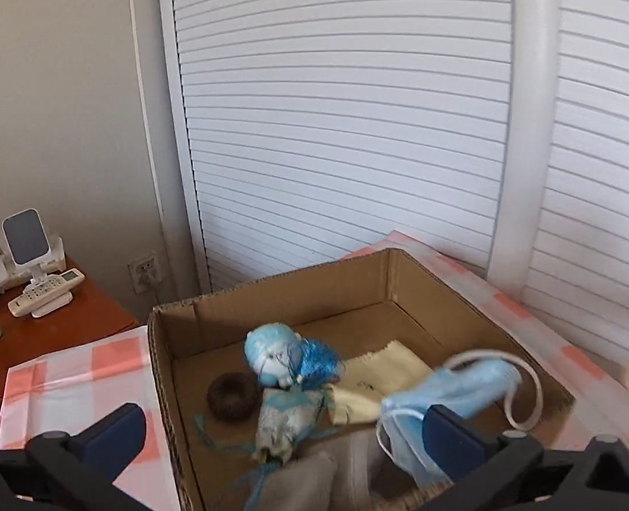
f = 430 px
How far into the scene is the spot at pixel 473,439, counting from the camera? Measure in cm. 9.8
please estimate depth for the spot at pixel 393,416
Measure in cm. 27.8
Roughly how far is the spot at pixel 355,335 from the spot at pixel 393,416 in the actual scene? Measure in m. 0.137
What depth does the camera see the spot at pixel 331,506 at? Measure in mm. 224
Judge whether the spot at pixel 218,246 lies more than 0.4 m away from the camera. Yes
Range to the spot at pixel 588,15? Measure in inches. 12.1
